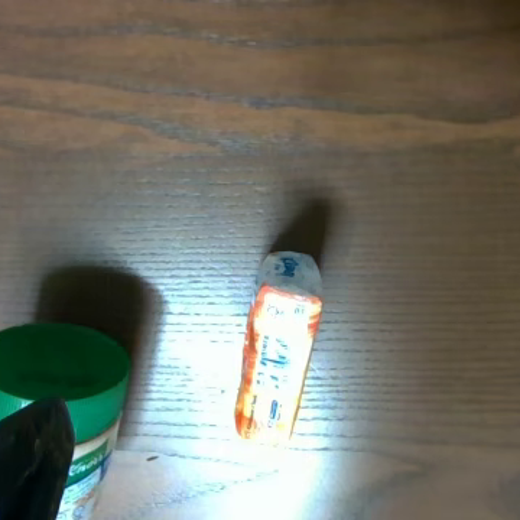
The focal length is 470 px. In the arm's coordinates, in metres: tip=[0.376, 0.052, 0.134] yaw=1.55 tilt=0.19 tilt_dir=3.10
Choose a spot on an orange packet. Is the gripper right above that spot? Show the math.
Orange packet: pixel (283, 318)
Going straight down, the gripper lands at: (298, 289)
Gap right in the picture ≈ -0.006 m
Gap up in the picture ≈ -0.011 m
Picture right, in the arm's axes = (cos(yaw), sin(yaw)) = (cos(1.55), sin(1.55)) = (0.021, 1.000)
Picture up, in the arm's axes = (-sin(yaw), cos(yaw)) = (-1.000, 0.021)
Move = gap right * picture right + gap up * picture up = -0.006 * (0.021, 1.000) + (-0.011) * (-1.000, 0.021) = (0.011, -0.006) m
Target = tip + move = (0.376, 0.052) + (0.011, -0.006) = (0.387, 0.046) m
Distance to move = sqrt(0.011^2 + (-0.006)^2) = 0.013 m
Lined up (within 0.02 m)? 0.013 < 0.02, so yes
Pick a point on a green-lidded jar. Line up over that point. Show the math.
Green-lidded jar: pixel (44, 360)
Going straight down, the gripper lands at: (298, 289)
Gap right in the picture ≈ -0.115 m
Gap up in the picture ≈ -0.038 m
Picture right, in the arm's axes = (cos(yaw), sin(yaw)) = (cos(1.55), sin(1.55)) = (0.021, 1.000)
Picture up, in the arm's axes = (-sin(yaw), cos(yaw)) = (-1.000, 0.021)
Move = gap right * picture right + gap up * picture up = -0.115 * (0.021, 1.000) + (-0.038) * (-1.000, 0.021) = (0.036, -0.116) m
Target = tip + move = (0.376, 0.052) + (0.036, -0.116) = (0.412, -0.064) m
Distance to move = sqrt(0.036^2 + (-0.116)^2) = 0.121 m
Already lined up (within 0.02 m)? 0.121 >= 0.02, so no
